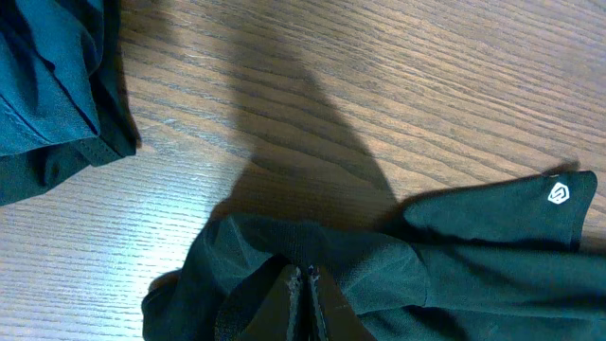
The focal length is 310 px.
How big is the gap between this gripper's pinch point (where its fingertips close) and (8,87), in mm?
113

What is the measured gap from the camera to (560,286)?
27.4 cm

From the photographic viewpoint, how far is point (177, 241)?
21.7cm

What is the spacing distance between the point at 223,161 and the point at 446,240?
0.643ft

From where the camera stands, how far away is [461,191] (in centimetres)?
26.3

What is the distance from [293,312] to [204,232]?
16.1 centimetres

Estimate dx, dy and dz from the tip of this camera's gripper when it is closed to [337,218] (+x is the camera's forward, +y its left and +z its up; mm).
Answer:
(146, -26, -3)

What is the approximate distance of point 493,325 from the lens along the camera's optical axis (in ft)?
0.90

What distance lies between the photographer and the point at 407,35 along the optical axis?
23.6 centimetres

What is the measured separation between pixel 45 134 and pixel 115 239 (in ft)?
0.39

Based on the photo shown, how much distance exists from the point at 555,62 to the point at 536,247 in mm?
167

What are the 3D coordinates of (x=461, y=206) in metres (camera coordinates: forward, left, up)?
(0.262, -0.133, -0.030)

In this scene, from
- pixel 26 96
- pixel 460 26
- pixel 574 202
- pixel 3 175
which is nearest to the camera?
pixel 26 96

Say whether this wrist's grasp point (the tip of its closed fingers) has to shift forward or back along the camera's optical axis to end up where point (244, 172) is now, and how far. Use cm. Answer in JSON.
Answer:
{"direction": "forward", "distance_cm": 12.6}

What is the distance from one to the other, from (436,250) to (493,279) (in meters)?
0.06

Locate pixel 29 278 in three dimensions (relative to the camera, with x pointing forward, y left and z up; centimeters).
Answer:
(19.9, 18.0, -7.0)

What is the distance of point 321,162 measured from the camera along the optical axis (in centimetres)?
23.3

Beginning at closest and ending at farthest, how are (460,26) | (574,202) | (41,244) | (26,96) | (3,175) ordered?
(26,96), (3,175), (41,244), (460,26), (574,202)

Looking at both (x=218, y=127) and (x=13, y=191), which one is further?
(x=218, y=127)

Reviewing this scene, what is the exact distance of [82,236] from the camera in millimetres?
203

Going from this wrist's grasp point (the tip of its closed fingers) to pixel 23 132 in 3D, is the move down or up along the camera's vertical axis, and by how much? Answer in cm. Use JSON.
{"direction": "up", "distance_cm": 4.7}

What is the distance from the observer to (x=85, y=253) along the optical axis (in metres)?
0.20

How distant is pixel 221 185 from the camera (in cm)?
21.9

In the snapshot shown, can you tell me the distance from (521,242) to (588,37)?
0.633ft

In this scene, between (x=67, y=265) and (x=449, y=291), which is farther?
(x=449, y=291)

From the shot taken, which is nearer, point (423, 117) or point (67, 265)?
point (67, 265)

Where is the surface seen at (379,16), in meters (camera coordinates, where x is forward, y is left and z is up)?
(0.229, -0.055, 0.116)
